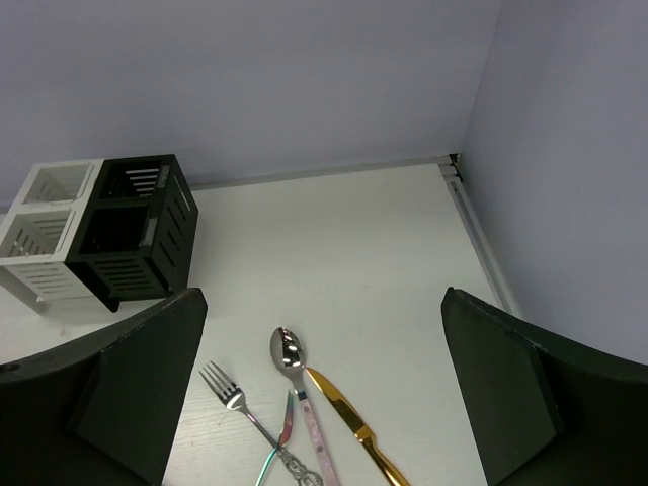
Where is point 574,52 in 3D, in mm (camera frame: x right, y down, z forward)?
(275, -205, 427)

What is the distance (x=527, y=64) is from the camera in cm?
51.3

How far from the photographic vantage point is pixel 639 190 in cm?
36.4

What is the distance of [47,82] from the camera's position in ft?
1.884

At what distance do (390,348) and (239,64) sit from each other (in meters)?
0.458

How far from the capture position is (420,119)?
69.5cm

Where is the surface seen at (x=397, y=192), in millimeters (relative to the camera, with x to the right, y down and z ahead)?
(134, -84, 695)

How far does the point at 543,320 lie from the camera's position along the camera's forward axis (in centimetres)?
53.9

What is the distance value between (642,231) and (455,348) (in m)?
0.348

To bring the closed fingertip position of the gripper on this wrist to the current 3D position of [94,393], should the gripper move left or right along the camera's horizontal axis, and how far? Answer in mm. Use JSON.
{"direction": "left", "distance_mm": 46}

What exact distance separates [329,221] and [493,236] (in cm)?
27.2

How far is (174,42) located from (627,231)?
59.1cm

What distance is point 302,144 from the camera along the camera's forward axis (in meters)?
0.709

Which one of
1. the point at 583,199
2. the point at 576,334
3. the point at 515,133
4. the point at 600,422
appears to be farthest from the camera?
the point at 515,133

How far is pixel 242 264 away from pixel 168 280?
4.78 inches

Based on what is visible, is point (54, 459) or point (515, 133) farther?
point (515, 133)

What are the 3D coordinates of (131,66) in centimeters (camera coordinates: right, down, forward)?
(-27.2, -25.2, 56.9)

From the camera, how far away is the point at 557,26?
0.449m

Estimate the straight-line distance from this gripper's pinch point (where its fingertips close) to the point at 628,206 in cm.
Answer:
37.9

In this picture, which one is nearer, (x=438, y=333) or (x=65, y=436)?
(x=65, y=436)

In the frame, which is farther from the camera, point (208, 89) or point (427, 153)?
point (427, 153)

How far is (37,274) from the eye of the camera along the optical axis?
0.514 m

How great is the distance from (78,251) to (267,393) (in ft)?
0.957

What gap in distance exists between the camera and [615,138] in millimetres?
385

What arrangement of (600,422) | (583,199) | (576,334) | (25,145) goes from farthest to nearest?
1. (25,145)
2. (576,334)
3. (583,199)
4. (600,422)

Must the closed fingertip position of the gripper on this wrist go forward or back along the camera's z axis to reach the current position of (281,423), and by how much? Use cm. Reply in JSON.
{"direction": "forward", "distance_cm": 32.6}

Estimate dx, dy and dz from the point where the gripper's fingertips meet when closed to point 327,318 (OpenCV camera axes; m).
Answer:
(0.010, 0.087, 0.408)
